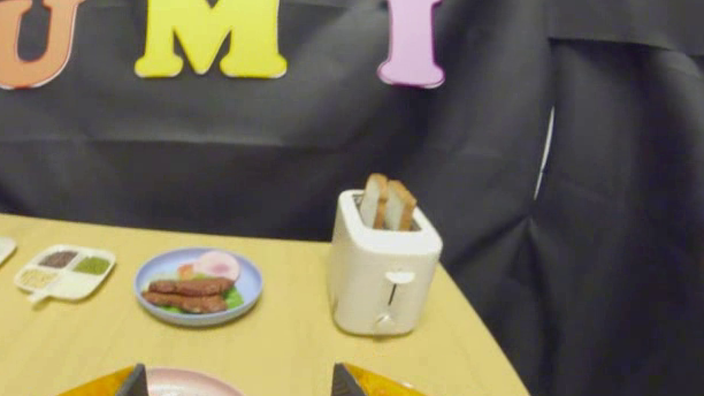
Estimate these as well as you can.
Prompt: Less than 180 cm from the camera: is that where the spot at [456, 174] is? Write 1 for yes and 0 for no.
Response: 1

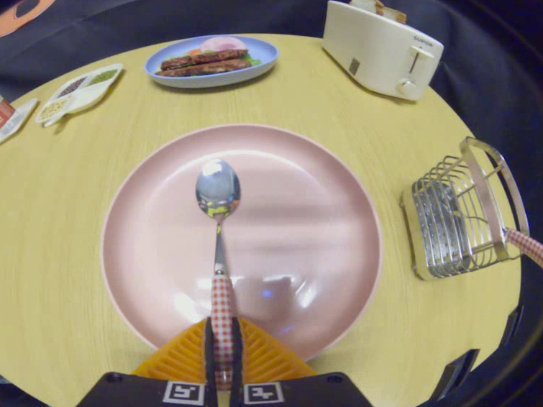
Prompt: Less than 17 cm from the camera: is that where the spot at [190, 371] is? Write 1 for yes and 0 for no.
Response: 1

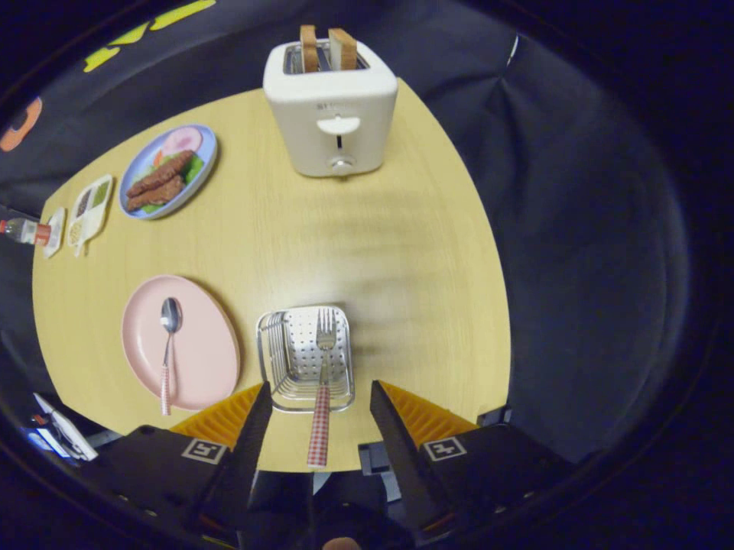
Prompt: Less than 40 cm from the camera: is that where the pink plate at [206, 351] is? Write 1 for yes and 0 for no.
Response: 1

